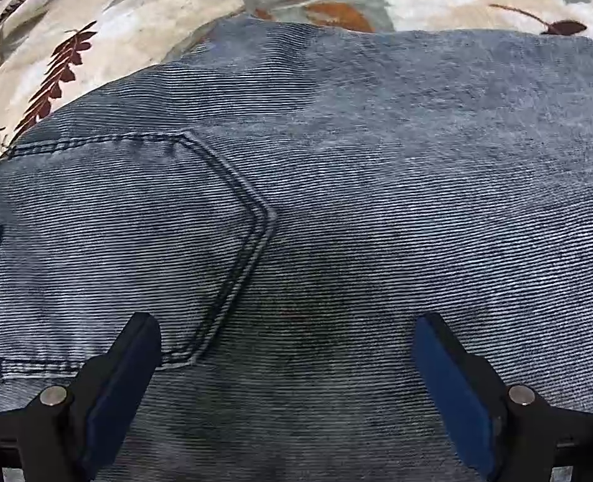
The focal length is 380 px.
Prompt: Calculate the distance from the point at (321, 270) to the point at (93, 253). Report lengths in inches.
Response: approx 3in

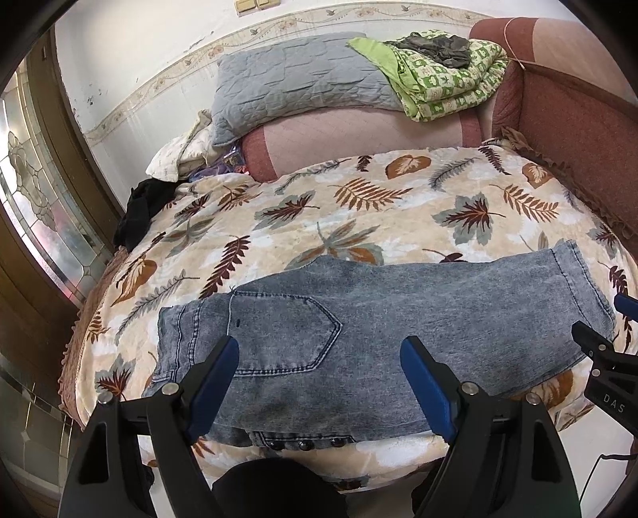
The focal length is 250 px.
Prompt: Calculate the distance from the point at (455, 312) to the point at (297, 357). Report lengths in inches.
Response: approx 7in

